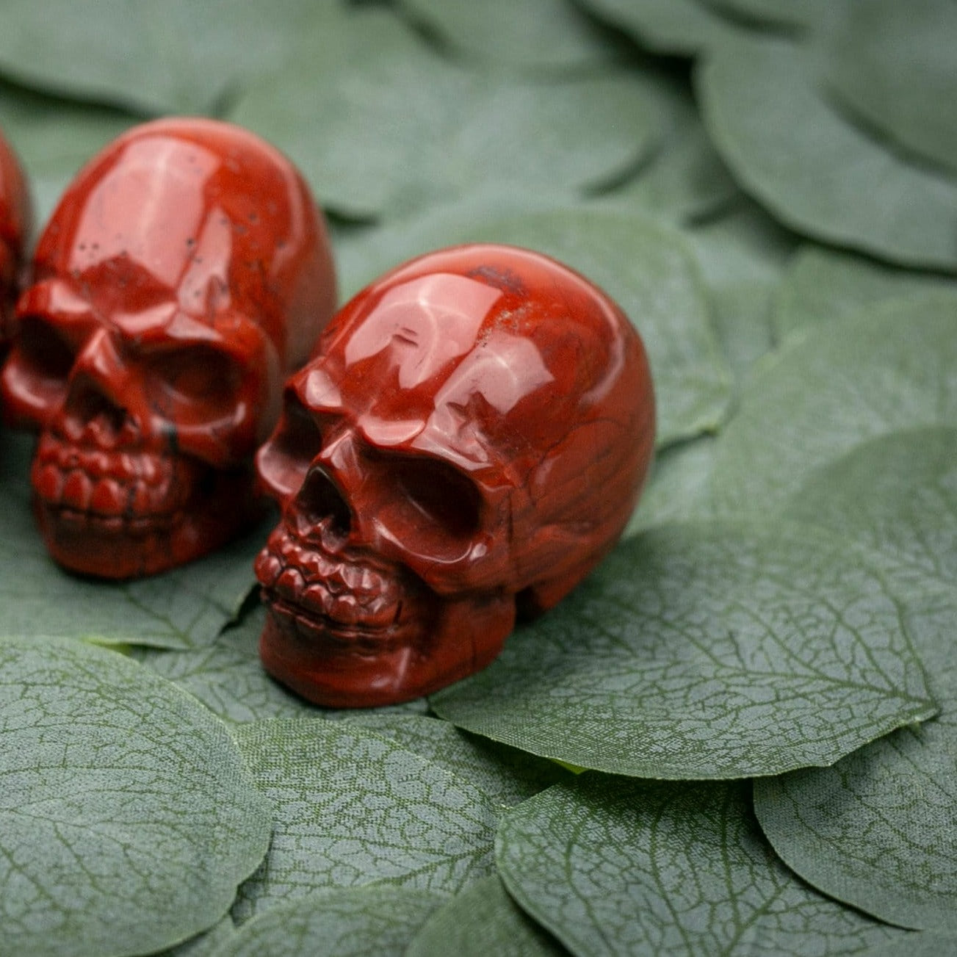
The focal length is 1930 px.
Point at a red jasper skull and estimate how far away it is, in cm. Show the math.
Position in the image: (448, 471)
Endpoints: (302, 693), (571, 272)
Span in the image = sqrt((571 - 302)**2 + (693 - 272)**2) = 500 px
Actual span ~ 4.3 cm
Distance from the camera = focal length * actual span / span in the image = 1930 * 4.3 / 500 = 16.6 cm
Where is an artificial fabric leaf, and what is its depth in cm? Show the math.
Position in the image: (705, 660)
Endpoints: (433, 698), (904, 634)
Span in the image = sqrt((904 - 433)**2 + (698 - 634)**2) = 475 px
Actual span ~ 4.3 cm
Distance from the camera = focal length * actual span / span in the image = 1930 * 4.3 / 475 = 17.5 cm
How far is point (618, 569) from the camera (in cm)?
18.7
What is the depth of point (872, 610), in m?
0.18
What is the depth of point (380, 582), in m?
0.17
